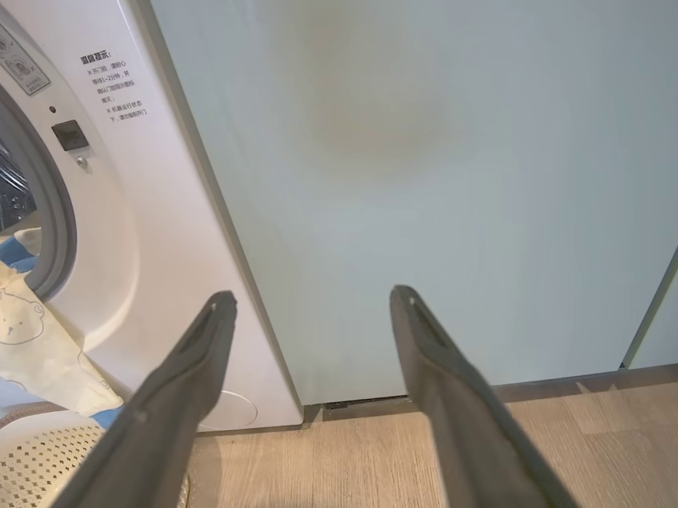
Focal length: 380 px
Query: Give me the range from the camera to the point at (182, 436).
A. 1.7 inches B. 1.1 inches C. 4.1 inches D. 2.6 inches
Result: D.
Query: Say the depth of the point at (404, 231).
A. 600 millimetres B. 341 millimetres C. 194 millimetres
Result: B.
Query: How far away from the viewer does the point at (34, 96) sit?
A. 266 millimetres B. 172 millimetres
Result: A.
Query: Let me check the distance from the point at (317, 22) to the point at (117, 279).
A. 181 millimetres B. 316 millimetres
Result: B.
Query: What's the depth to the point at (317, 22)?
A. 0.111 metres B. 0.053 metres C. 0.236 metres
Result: C.
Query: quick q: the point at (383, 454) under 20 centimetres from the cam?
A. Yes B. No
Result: B.
